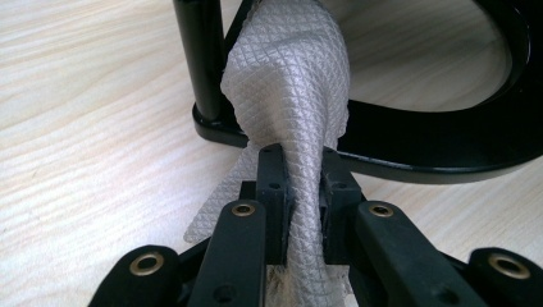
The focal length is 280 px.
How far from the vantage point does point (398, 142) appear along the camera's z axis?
0.143 meters

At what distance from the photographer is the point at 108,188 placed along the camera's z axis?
13.3cm

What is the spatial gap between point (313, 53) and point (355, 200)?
4.5 cm

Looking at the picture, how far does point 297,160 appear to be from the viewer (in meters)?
0.086

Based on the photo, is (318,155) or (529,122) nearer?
(318,155)

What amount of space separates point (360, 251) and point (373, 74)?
0.464 feet

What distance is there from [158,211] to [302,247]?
8.0 cm

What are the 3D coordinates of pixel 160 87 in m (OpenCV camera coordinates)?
(-0.066, -0.040, 0.167)

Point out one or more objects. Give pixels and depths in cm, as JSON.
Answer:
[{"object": "cloth", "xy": [288, 82], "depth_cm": 8.2}]

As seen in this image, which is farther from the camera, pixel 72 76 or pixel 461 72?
pixel 461 72

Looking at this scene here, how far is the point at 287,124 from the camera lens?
0.088 m

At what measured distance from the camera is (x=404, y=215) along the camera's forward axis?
69 mm

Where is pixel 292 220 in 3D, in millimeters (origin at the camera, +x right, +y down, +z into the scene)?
(7, 20, 81)

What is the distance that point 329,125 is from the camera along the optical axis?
10.1 cm

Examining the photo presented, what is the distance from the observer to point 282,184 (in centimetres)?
7.7

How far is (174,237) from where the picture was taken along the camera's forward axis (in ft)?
0.402

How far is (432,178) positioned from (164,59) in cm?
17.2

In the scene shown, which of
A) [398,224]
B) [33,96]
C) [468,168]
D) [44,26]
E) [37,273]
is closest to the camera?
[398,224]
